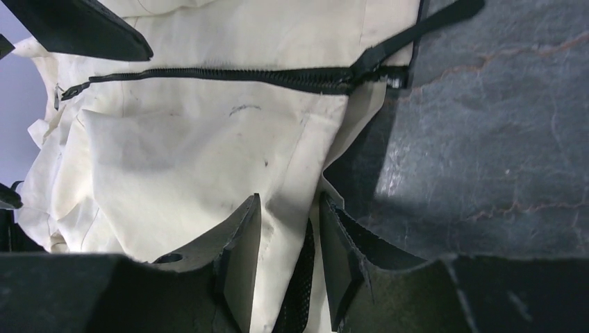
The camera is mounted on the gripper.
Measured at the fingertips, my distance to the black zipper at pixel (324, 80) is 6 centimeters.
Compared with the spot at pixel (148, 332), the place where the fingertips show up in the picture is higher.
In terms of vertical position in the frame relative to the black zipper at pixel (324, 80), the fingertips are further down.
